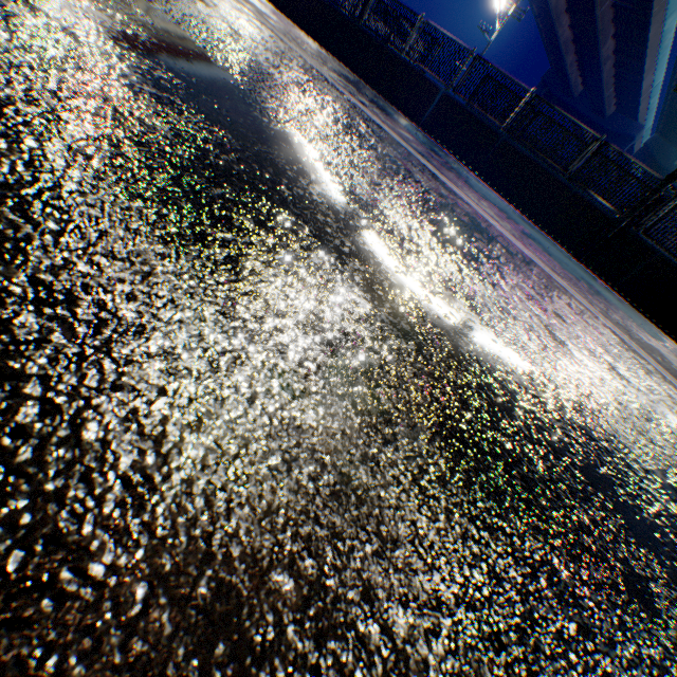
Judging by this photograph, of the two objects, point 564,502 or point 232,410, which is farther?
point 564,502

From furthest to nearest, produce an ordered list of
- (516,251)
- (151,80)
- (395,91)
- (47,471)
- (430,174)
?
(395,91), (430,174), (516,251), (151,80), (47,471)

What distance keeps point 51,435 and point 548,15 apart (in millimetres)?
49285

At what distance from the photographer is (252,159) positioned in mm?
1559

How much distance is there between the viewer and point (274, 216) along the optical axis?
4.23ft

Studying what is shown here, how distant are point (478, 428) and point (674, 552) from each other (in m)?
0.91

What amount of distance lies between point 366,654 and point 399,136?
23.2 feet

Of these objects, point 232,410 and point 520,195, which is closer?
point 232,410

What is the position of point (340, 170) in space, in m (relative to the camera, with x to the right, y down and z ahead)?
(0.01, -1.12, 2.27)

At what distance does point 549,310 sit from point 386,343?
247 cm

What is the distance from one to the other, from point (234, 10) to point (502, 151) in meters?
8.80

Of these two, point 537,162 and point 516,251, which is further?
point 537,162

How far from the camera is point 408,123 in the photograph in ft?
36.7

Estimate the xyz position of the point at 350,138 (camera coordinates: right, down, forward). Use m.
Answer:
(0.12, -1.98, 3.34)

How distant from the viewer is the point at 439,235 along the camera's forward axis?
2.58 meters

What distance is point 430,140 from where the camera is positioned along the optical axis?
1121 cm

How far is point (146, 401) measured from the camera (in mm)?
568

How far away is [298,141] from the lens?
221 centimetres

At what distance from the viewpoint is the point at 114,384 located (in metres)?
0.56

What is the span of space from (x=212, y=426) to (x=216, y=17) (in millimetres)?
5220

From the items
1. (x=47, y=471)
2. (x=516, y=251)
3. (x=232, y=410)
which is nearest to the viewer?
(x=47, y=471)

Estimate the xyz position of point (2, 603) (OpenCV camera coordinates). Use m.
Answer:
(-0.35, 0.28, 0.35)

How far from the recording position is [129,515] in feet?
1.49
